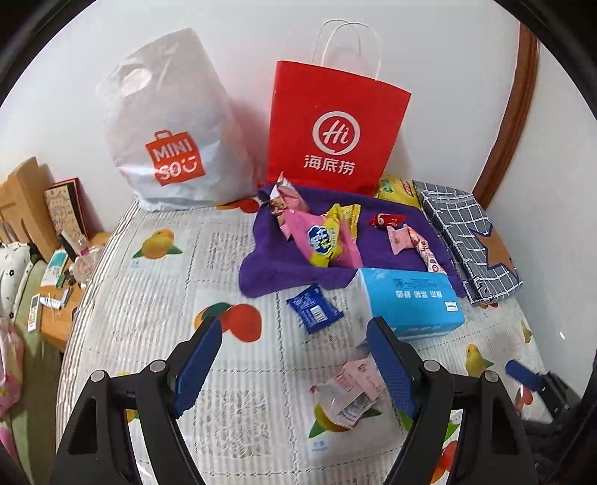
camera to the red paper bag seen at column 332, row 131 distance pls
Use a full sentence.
Relative to the camera, the red paper bag seen at column 332, row 131 sits at a depth of 0.348 meters.

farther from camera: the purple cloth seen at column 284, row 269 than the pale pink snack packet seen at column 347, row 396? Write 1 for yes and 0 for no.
1

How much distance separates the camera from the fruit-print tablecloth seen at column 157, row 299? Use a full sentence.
The depth of the fruit-print tablecloth seen at column 157, row 299 is 0.262 meters.

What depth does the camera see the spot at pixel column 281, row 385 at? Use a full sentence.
Along the camera's viewing axis, the spot at pixel column 281, row 385 is 0.220 meters out.

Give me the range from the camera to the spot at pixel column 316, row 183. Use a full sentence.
From the viewpoint of this photo, the spot at pixel column 316, row 183 is 0.427 meters away.

